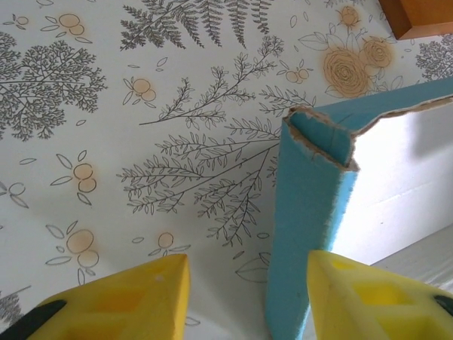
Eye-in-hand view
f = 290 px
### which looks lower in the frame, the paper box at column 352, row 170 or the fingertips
the fingertips

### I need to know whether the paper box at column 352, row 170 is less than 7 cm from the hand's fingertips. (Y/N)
Y

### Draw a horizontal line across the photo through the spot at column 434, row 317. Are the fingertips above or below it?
above

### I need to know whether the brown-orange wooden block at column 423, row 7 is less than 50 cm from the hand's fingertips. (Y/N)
Y

